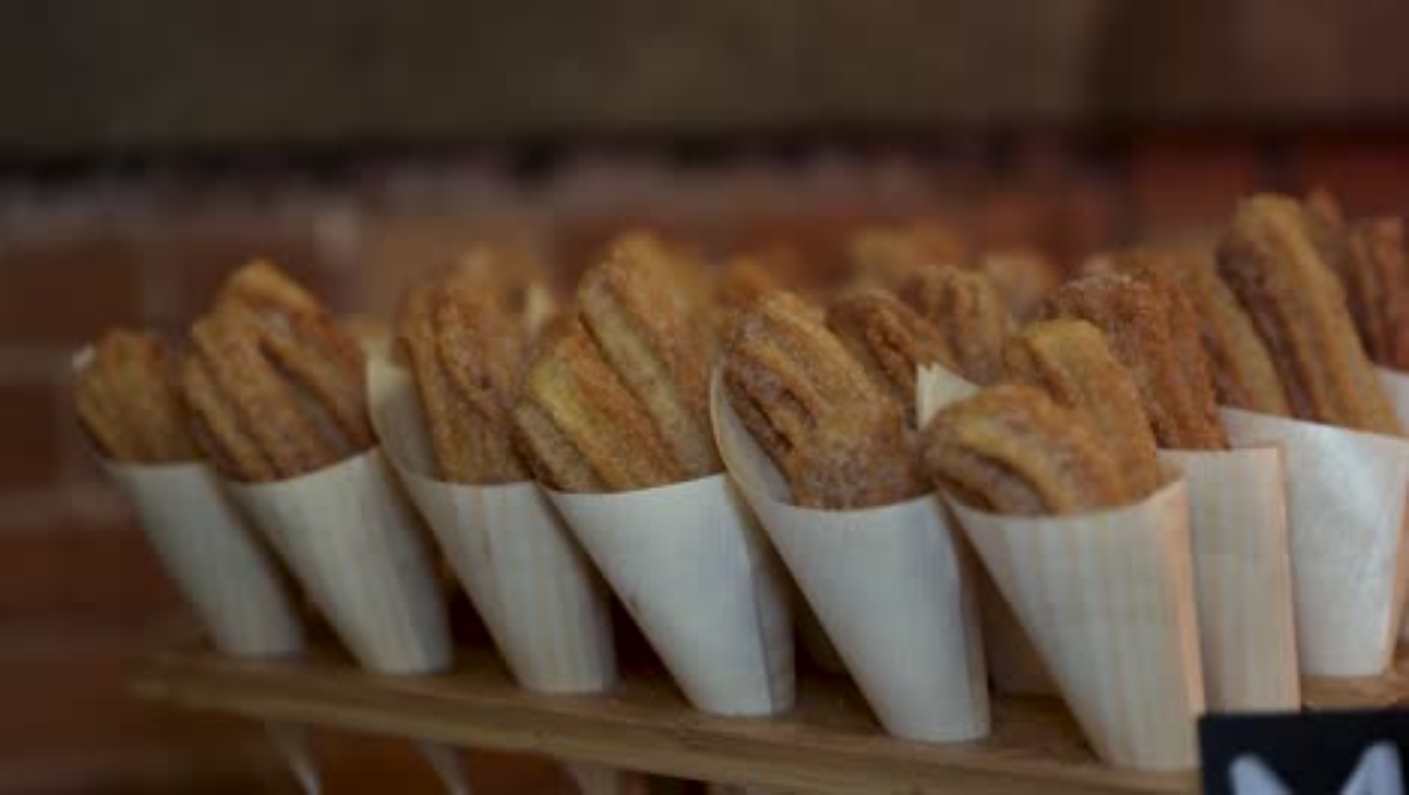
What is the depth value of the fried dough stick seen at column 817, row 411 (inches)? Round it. around 32 inches
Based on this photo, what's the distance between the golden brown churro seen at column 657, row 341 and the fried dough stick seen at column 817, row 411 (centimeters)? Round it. around 7 centimeters
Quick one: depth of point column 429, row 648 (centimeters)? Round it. around 93 centimeters
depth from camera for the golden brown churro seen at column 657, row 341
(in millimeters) around 861 millimeters
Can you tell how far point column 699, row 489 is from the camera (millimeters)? around 836 millimeters
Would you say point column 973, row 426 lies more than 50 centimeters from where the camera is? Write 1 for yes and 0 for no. 1
